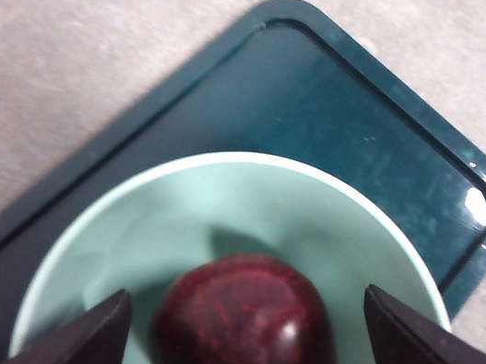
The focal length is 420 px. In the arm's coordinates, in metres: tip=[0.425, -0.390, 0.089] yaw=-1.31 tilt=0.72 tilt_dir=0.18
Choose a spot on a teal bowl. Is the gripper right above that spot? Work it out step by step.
Teal bowl: pixel (196, 209)
Spot straight below the gripper: (252, 299)
Offset right in the image ~ -0.019 m
Offset up in the image ~ 0.034 m
Image right, in the arm's axes = (cos(yaw), sin(yaw)) = (cos(-1.31), sin(-1.31)) = (0.258, -0.966)
Image up, in the arm's axes = (-sin(yaw), cos(yaw)) = (0.966, 0.258)
Move = offset right * image right + offset up * image up = -0.019 * (0.258, -0.966) + 0.034 * (0.966, 0.258) = (0.028, 0.027) m
Goal = tip + move = (0.425, -0.390) + (0.028, 0.027) = (0.453, -0.363) m
Distance to move = sqrt(0.028**2 + 0.027**2) = 0.039 m
Lined up (within 0.02 m)? 0.039 >= 0.02, so no
